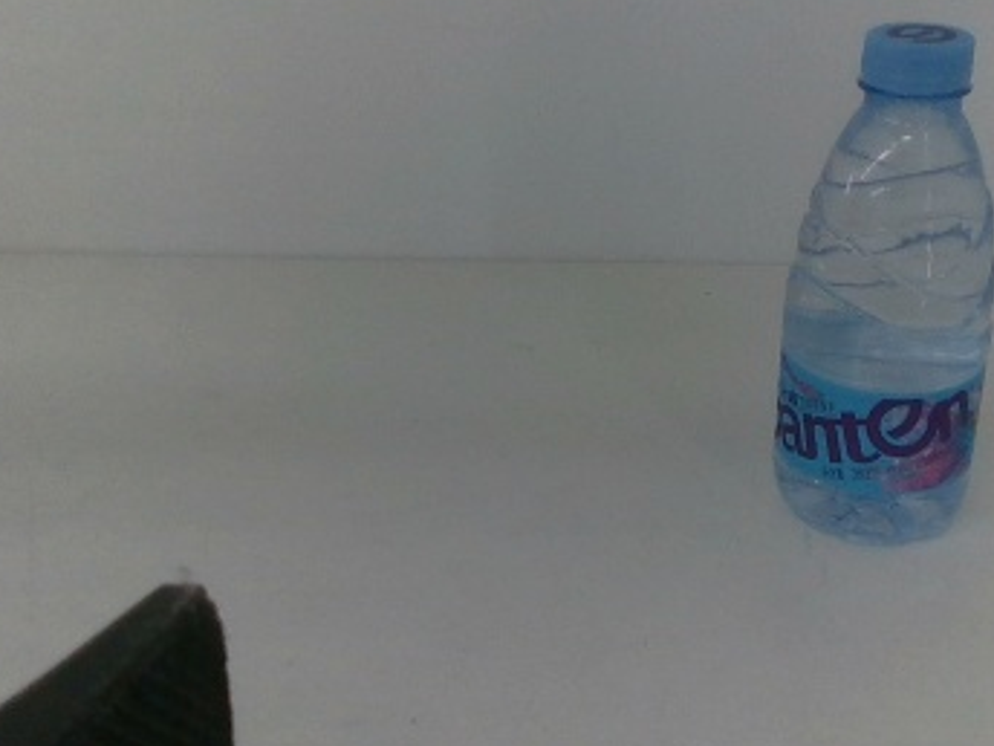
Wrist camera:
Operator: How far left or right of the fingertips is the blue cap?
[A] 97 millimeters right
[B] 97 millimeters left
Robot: [A]
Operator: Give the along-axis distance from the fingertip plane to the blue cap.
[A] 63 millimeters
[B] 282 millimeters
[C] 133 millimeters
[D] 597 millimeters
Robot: [B]
